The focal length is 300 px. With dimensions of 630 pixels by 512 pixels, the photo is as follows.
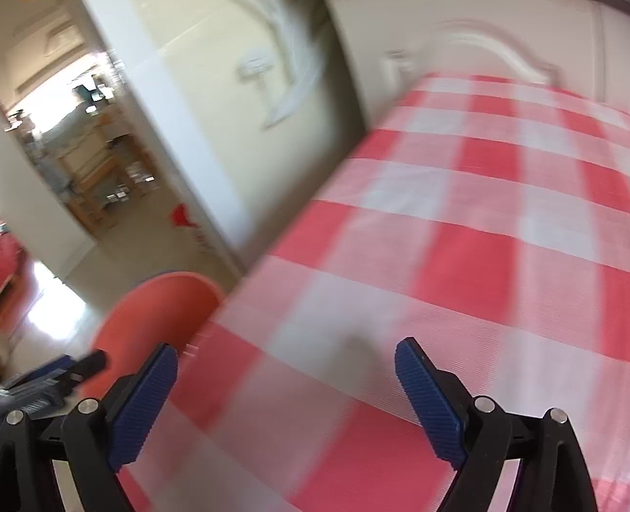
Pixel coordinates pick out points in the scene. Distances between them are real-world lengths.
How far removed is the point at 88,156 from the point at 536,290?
231.4 cm

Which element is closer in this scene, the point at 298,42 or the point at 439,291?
the point at 439,291

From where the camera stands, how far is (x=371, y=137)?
0.26 metres

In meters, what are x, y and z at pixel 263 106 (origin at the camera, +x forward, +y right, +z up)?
(0.430, -0.079, 0.242)

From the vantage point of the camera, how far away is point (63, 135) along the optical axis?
50.50 inches

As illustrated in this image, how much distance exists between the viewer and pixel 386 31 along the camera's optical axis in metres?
0.34

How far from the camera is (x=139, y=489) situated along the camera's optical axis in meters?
0.11

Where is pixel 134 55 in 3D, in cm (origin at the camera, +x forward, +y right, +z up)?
(22.0, -18.8, 22.1)

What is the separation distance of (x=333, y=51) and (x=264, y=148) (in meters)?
0.27

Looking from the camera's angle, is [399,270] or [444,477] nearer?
[444,477]

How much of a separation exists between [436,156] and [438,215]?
70 mm

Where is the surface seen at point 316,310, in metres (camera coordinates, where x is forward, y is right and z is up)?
(0.160, 0.001, -0.030)

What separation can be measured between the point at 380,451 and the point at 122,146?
260.5 centimetres

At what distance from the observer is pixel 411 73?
0.38m

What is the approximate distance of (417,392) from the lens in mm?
90

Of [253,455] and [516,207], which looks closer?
[253,455]

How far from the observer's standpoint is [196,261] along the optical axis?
48.17 inches

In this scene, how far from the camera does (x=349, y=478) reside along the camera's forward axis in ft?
0.32

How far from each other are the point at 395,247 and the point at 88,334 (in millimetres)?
1533

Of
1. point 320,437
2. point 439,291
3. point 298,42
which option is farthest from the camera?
point 298,42

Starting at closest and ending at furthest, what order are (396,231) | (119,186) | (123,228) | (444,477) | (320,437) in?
1. (444,477)
2. (320,437)
3. (396,231)
4. (123,228)
5. (119,186)

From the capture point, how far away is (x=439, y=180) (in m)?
0.20

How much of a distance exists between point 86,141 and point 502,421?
2.30 meters
